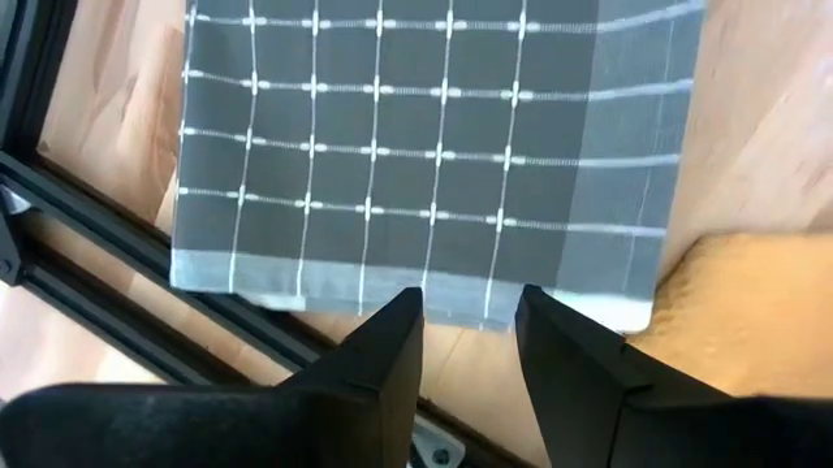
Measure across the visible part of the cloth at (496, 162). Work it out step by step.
Physical span ≈ 27.4 cm
Edges: (181, 156), (677, 166)
Apparent span = √((677 - 181)² + (166 - 156)²) = 496 px
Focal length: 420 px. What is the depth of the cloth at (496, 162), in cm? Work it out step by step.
Distance from the camera = focal length · physical span / apparent span = 420 · 27.4 / 496 = 23.2 cm
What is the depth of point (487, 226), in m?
0.22
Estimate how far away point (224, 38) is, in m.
0.24
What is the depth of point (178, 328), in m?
0.27
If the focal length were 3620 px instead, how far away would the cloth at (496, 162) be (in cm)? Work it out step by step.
Distance from the camera = focal length · physical span / apparent span = 3620 · 27.4 / 496 = 200.0 cm
